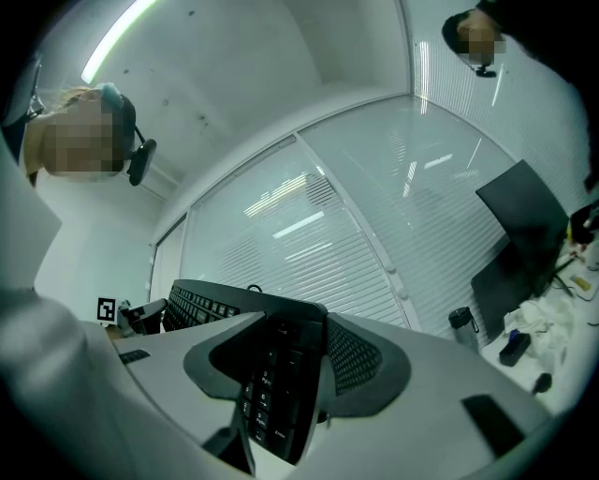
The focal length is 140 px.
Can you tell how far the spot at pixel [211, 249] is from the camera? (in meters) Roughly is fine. I'd estimate 0.85 meters.
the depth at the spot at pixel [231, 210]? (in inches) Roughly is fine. The camera is 36 inches from the spot at pixel [231, 210].
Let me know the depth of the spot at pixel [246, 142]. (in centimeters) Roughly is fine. Roughly 124 centimeters.
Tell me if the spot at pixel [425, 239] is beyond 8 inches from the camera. yes
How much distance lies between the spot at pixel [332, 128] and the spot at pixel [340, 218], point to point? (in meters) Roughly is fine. Roughly 0.76 meters.
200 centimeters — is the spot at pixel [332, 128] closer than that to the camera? yes
